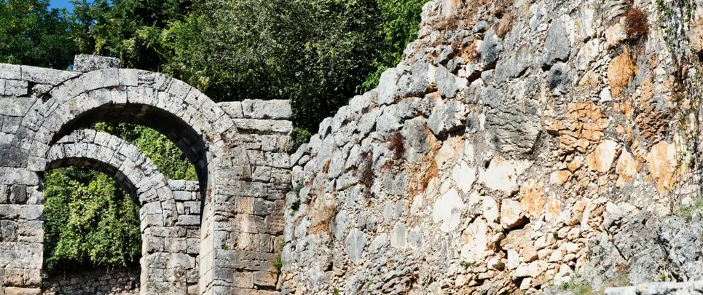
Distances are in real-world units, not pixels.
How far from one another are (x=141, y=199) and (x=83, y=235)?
865 cm

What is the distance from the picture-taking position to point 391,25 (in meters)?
23.0

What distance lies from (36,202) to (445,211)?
717 cm

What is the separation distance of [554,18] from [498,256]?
267cm

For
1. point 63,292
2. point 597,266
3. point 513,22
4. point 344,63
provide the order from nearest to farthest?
point 597,266, point 513,22, point 344,63, point 63,292

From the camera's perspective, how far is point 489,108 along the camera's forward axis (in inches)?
438

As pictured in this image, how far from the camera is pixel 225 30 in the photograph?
24.8 meters

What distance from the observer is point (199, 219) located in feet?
64.9

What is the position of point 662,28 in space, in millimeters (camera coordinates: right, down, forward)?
(2981, -1145, 9219)

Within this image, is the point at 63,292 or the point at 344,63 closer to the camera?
the point at 344,63

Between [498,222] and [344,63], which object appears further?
[344,63]

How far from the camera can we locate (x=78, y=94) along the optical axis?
16087 millimetres

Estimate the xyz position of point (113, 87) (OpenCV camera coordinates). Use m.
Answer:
(-3.97, -1.00, 16.28)

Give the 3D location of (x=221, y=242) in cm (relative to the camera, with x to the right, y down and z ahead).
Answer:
(-214, 158, 1607)

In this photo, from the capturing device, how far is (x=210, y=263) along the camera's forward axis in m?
16.3

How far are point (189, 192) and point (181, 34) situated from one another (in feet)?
29.3

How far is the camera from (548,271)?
9.92 metres

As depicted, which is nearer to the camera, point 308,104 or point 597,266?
point 597,266

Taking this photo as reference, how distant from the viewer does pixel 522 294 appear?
1009 cm

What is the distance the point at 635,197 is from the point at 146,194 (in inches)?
494

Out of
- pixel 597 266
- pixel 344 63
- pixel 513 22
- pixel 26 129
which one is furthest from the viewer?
pixel 344 63

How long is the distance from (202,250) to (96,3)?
18.7m

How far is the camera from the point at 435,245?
11.7 m
